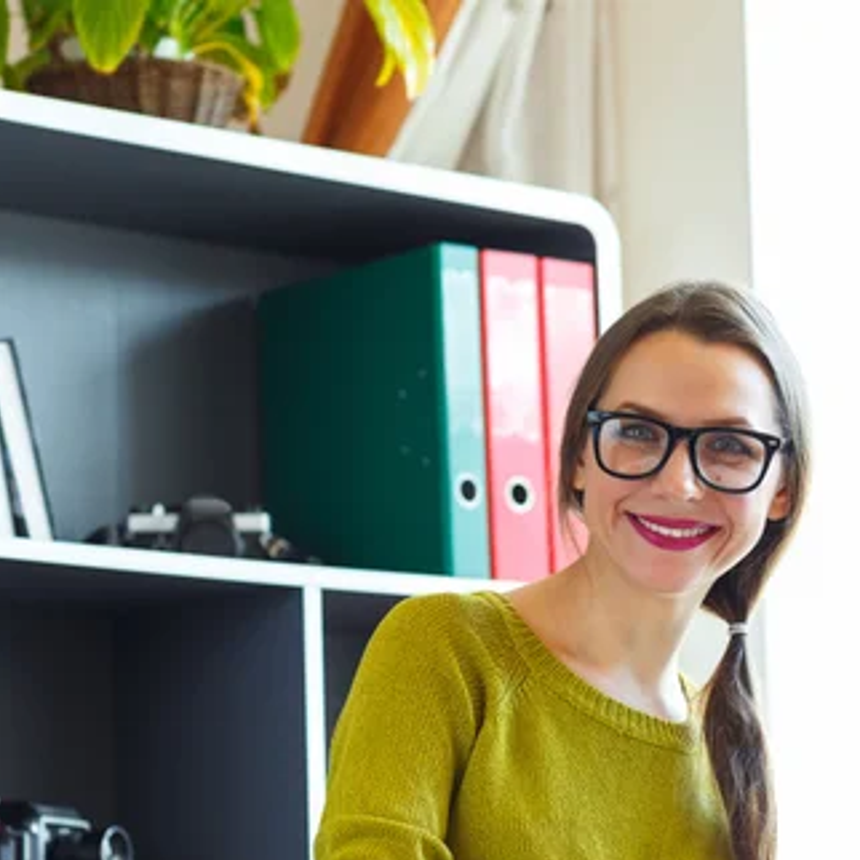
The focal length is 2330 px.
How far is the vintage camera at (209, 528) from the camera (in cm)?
271.3
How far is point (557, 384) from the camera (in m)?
2.955
